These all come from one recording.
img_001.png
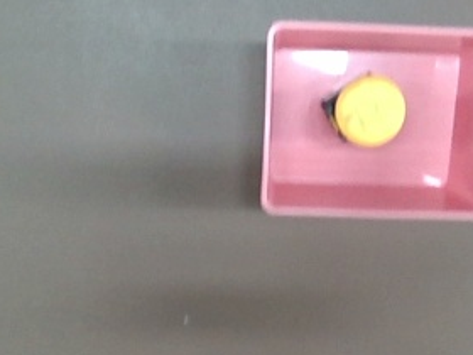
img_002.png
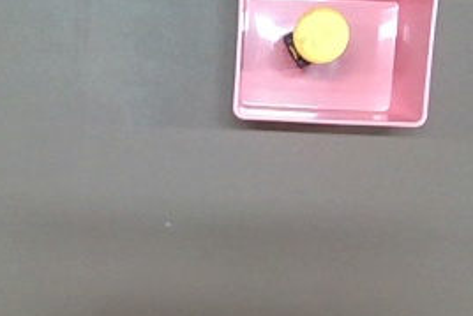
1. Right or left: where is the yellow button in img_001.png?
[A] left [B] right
[B] right
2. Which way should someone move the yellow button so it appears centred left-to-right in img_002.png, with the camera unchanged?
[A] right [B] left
[B] left
